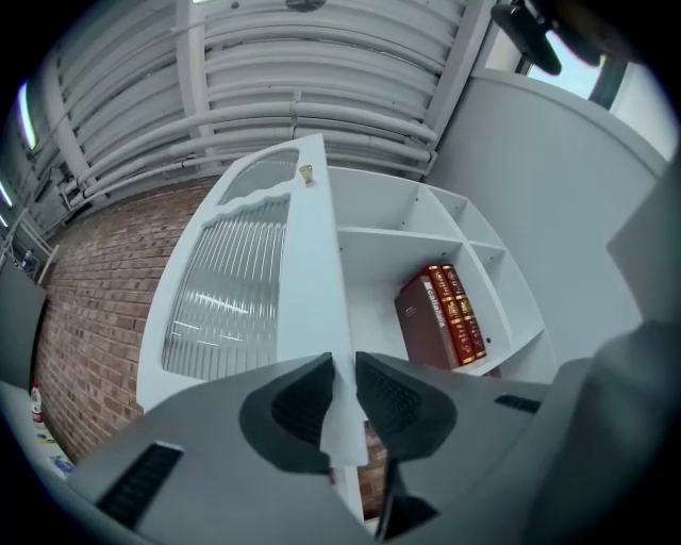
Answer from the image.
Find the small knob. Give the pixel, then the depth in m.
(308, 174), 0.188 m
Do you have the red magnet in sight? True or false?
false
